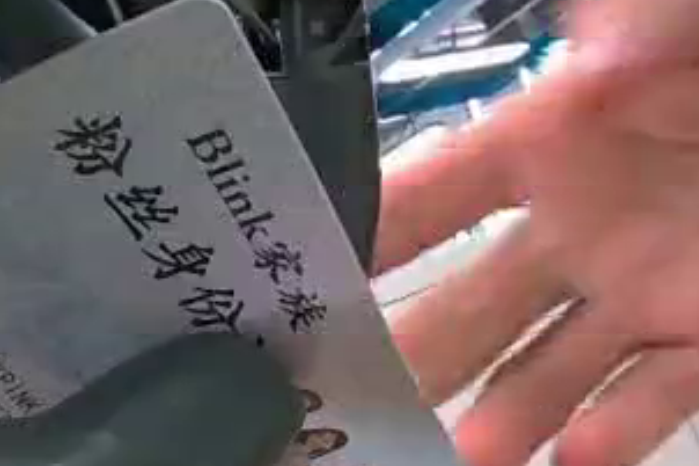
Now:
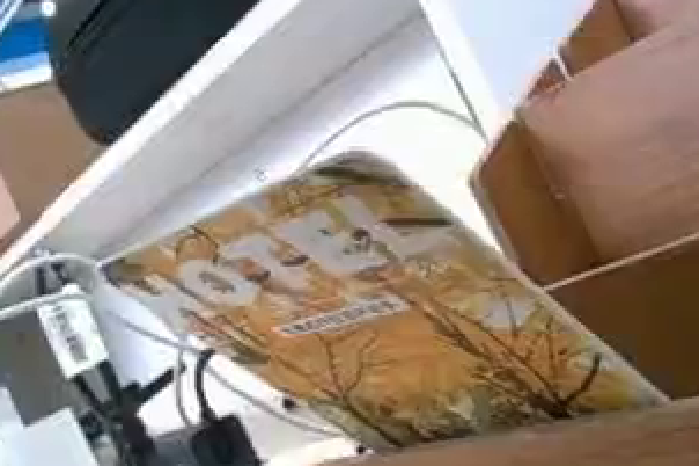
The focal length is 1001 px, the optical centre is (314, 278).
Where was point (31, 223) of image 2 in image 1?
out of view
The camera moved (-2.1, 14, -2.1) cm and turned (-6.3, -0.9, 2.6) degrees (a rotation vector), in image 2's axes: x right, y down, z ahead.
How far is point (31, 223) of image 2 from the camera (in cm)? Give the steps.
Match in image 1: out of view, so can't triangulate
Depth ≈ 79.8 cm
